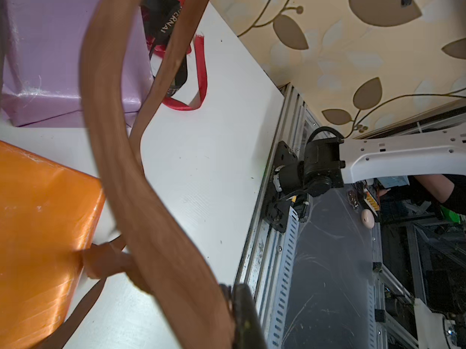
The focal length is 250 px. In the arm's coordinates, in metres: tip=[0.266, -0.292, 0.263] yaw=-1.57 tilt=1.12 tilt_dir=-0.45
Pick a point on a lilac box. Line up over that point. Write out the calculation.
Lilac box: pixel (48, 5)
Where the gripper would land: (72, 294)
Gap right in the picture ≈ -0.103 m
Gap up in the picture ≈ 0.235 m
Picture right, in the arm's axes = (cos(yaw), sin(yaw)) = (cos(-1.57), sin(-1.57)) = (0.001, -1.000)
Picture up, in the arm's axes = (-sin(yaw), cos(yaw)) = (1.000, 0.001)
Move = gap right × picture right + gap up × picture up = -0.103 × (0.001, -1.000) + 0.235 × (1.000, 0.001) = (0.235, 0.103) m
Goal = tip + move = (0.266, -0.292) + (0.235, 0.103) = (0.501, -0.189) m
Distance to move = √(0.235² + 0.103²) = 0.257 m
Lined up already (within 0.02 m)? 0.257 ≥ 0.02, so no
